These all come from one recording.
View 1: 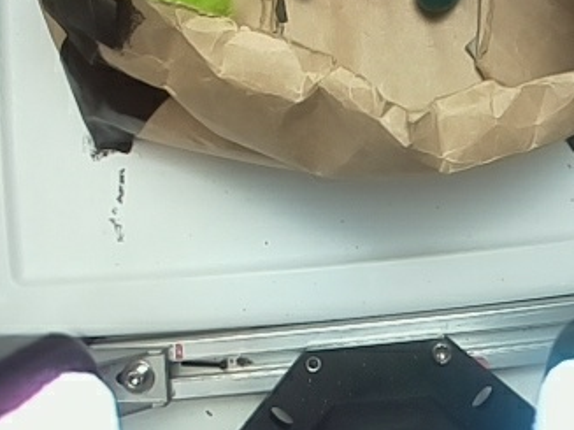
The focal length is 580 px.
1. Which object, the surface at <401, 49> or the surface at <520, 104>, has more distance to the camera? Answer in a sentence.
The surface at <401, 49> is deeper.
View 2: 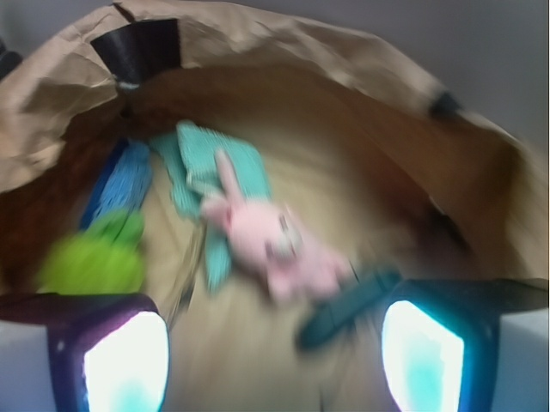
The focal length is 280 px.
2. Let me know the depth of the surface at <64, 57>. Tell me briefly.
About 105 mm from the camera.
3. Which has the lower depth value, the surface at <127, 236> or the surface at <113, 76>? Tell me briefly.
The surface at <113, 76>, it seems.
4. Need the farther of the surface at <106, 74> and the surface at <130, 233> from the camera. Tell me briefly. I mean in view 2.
The surface at <130, 233>, by depth.
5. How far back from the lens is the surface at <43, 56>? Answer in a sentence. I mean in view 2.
The depth is 103 mm.
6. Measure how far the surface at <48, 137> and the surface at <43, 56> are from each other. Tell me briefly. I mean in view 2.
~33 mm
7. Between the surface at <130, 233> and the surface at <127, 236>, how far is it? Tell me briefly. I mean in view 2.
About 2 mm.
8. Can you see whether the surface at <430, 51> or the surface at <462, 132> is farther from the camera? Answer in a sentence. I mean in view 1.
My answer is the surface at <430, 51>.
